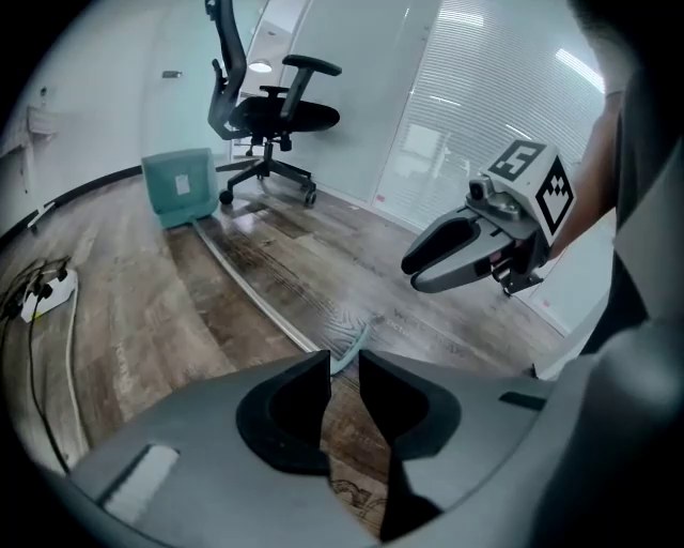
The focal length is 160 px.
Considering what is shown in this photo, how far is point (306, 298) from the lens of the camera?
318mm

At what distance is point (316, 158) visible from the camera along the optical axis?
3.272 feet

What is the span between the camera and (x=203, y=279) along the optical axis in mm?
276

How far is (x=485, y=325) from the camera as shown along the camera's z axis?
0.388m

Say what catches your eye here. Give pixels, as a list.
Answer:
- black office chair [271,108]

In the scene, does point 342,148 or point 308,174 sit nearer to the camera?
point 342,148

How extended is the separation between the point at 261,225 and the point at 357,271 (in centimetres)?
35.8

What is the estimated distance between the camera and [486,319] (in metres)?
0.414

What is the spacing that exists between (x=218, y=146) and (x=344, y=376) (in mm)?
2614

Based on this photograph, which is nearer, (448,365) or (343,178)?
(448,365)

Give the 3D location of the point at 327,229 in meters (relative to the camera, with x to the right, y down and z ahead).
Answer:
(-0.059, -0.162, 0.586)

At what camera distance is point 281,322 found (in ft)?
0.859

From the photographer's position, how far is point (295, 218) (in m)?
0.594

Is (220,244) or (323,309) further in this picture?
(220,244)

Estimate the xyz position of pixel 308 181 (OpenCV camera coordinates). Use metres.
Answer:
(-0.179, -0.467, 0.750)

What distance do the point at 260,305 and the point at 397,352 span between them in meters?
0.265

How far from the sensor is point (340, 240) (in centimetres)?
54.6

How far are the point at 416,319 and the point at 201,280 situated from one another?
478 mm
